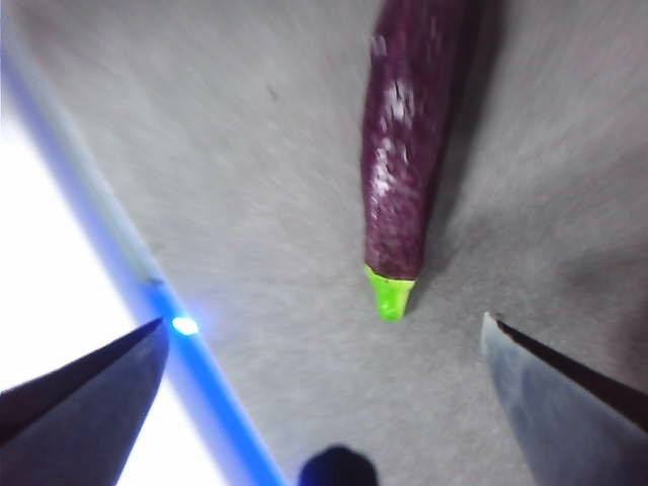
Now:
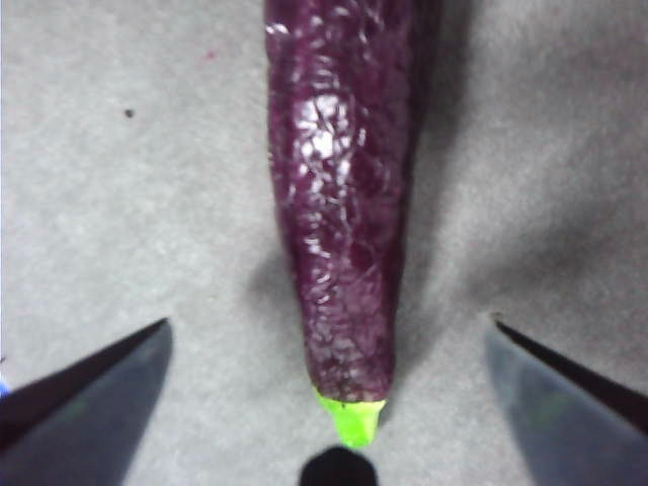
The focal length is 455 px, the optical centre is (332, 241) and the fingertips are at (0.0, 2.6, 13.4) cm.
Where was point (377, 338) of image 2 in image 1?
[413, 236]
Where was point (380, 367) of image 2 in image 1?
[413, 257]
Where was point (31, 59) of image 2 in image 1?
[214, 52]
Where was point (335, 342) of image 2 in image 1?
[386, 234]
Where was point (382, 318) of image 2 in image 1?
[418, 223]
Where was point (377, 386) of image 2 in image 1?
[410, 270]
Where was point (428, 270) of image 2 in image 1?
[452, 209]
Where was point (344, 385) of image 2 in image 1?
[388, 264]
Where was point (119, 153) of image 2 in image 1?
[263, 118]
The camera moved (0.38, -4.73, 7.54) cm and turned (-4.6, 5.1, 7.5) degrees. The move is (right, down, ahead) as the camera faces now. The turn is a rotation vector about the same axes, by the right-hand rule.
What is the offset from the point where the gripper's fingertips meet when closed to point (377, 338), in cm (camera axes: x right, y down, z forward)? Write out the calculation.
In image 1: (413, 236)
Lens distortion: small
With the camera's turn undone = (413, 236) rotated by (4.6, -5.1, -7.5) degrees = (368, 192)
Disparity in y = 192 - 338 = -146 px
Pixels from centre = 192 - 241 = -49 px
Depth = (focal length * move down - pixels from centre * move ahead) / disparity = (455 * (-4.73) - (-49) * 7.54) / (-146) = (-2152.15 - (-369.46)) / (-146) = -1782.69 / (-146) = 12.2 cm
Right of the camera = (x - centre x) * depth / focal length = (377 - 332) * 12.2 / 455 = 1.2 cm
Down from the camera = (y - centre y) * depth / focal length = (338 - 241) * 12.2 / 455 = 2.6 cm
From the fingertips = (right, down, depth) - fingertips = (1.2, 2.6, 12.2) - (0.0, 2.6, 13.4) = (1.2, 0.0, -1.2) cm
Would the fingertips close on that exact spot? yes
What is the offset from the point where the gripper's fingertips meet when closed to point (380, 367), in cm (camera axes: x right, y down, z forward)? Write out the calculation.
In image 1: (413, 257)
Lens distortion: small
With the camera's turn undone = (413, 257) rotated by (4.6, -5.1, -7.5) degrees = (371, 213)
Disparity in y = 213 - 367 = -154 px
Pixels from centre = 213 - 241 = -28 px
Depth = (focal length * move down - pixels from centre * move ahead) / disparity = (455 * (-4.73) - (-28) * 7.54) / (-154) = (-2152.15 - (-211.12)) / (-154) = -1941.03 / (-154) = 12.6 cm
Right of the camera = (x - centre x) * depth / focal length = (380 - 332) * 12.6 / 455 = 1.3 cm
Down from the camera = (y - centre y) * depth / focal length = (367 - 241) * 12.6 / 455 = 3.5 cm
From the fingertips = (right, down, depth) - fingertips = (1.3, 3.5, 12.6) - (0.0, 2.6, 13.4) = (1.3, 0.9, -0.8) cm
Would the fingertips close on that exact spot? yes
